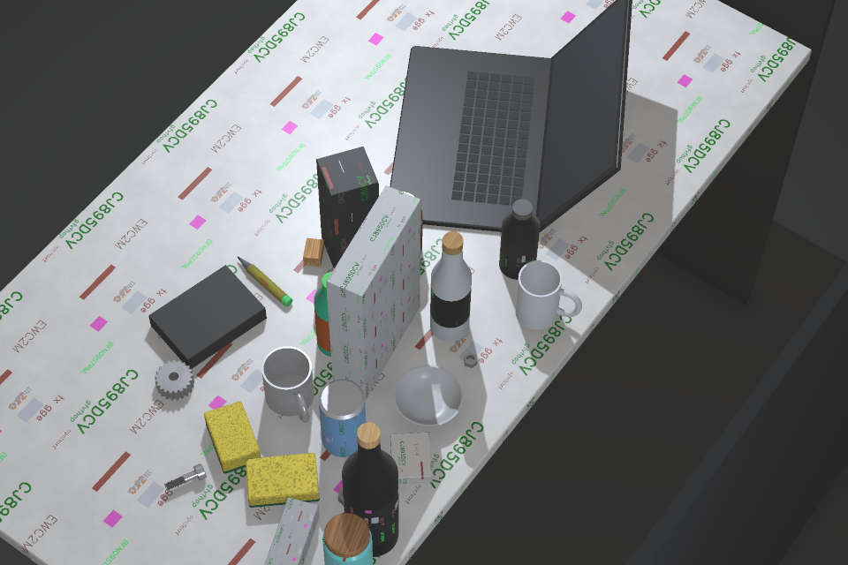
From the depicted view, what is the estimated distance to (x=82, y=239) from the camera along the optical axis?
293.8 centimetres

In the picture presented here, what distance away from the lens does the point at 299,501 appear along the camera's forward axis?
265.1 cm

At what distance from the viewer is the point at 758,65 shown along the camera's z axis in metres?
3.140

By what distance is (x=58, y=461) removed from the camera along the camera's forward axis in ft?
8.945

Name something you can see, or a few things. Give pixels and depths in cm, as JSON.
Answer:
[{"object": "box", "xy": [344, 198], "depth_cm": 275.0}]

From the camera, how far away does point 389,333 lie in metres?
2.765

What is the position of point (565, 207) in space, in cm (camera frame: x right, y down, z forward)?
(21.8, -11.6, 287.4)

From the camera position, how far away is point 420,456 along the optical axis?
106.77 inches

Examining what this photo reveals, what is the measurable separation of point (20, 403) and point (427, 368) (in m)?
0.607

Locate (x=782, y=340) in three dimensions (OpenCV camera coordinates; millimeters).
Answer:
(725, 117, 3784)

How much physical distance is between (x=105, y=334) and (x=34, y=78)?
1.448 metres

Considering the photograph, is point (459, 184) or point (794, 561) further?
point (794, 561)

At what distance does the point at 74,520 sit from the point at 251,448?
271mm

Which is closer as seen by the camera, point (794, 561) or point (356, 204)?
point (356, 204)

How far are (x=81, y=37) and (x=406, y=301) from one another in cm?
170.2

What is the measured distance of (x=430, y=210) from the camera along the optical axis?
2.959 meters

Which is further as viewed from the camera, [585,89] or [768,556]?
[768,556]

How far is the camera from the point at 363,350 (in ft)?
8.744
